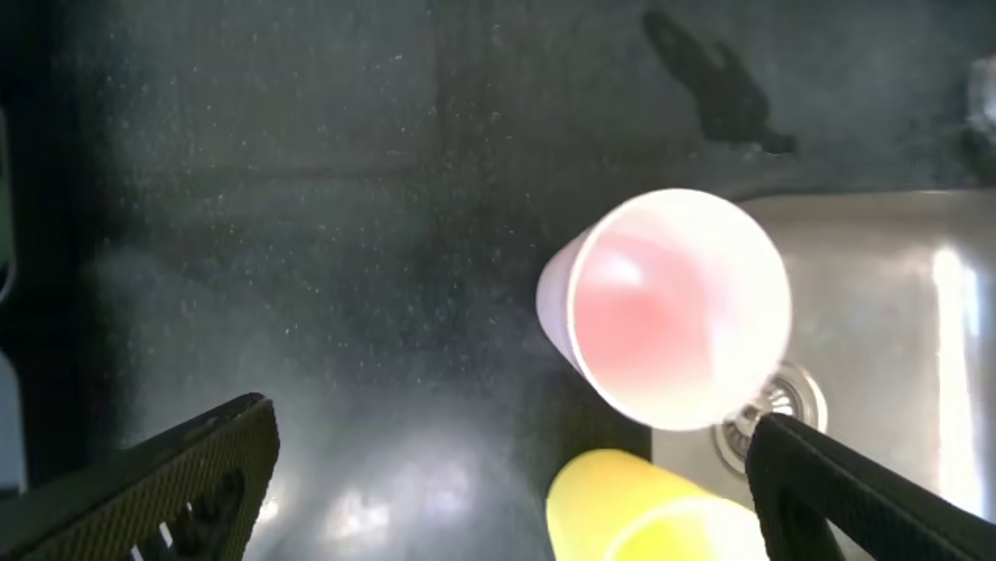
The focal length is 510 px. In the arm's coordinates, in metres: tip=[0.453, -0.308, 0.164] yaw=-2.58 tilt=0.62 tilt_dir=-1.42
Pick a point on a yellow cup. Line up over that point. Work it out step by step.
Yellow cup: at (631, 513)
Where the gripper would land: (424, 385)
Error right in the image ≈ 0.064 m
Error up in the image ≈ -0.035 m
Image right, in the arm's axes = (cos(yaw), sin(yaw)) = (cos(-2.58), sin(-2.58)) = (-0.846, -0.533)
Image up, in the arm's axes = (-sin(yaw), cos(yaw)) = (0.533, -0.846)
Move = error right × image right + error up × image up = 0.064 × (-0.846, -0.533) + (-0.035) × (0.533, -0.846) = (-0.073, -0.005) m
New position = tip + move = (0.453, -0.308) + (-0.073, -0.005) = (0.380, -0.313) m
Distance to move = √((-0.073)² + (-0.005)²) = 0.073 m
Lined up to begin with (within 0.02 m)? 0.073 ≥ 0.02, so no
